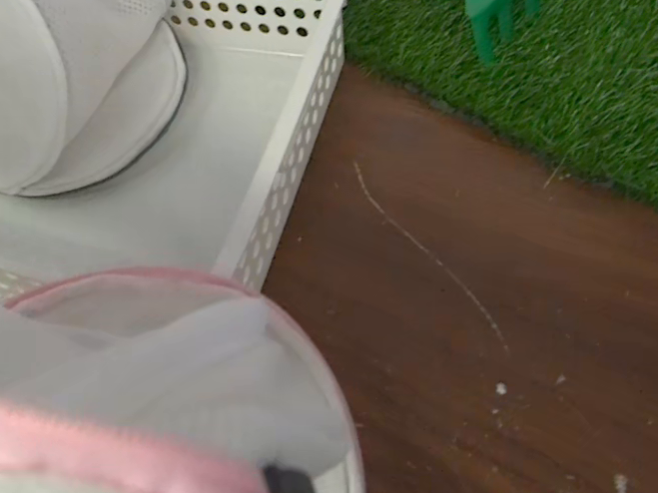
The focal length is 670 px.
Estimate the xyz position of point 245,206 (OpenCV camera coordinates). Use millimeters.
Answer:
(-41, -19, 324)

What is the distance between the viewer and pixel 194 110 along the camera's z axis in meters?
0.470

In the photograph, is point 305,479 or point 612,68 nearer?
point 305,479

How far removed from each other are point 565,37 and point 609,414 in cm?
23.5

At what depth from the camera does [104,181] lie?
437 mm

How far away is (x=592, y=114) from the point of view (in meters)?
0.423

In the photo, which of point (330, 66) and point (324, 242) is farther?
point (330, 66)

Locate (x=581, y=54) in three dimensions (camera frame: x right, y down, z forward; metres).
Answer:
(0.160, -0.119, 0.451)

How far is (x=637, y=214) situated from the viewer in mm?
403

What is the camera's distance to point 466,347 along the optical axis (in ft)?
1.209

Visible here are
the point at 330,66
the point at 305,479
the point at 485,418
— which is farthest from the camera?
the point at 330,66

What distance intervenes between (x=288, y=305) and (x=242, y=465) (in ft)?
0.986

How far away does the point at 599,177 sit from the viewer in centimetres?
40.8

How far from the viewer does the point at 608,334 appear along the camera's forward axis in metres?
0.367

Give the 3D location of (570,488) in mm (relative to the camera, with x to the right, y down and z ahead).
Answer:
(101, 95, 331)

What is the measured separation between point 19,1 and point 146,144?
123 millimetres

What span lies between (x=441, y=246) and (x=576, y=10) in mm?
198

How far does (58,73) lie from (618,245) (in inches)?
12.86

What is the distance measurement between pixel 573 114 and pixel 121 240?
287 mm

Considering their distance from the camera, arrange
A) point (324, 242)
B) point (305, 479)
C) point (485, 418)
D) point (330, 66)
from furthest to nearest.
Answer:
point (330, 66), point (324, 242), point (485, 418), point (305, 479)

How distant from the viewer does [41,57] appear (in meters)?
0.368

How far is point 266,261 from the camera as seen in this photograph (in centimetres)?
38.9
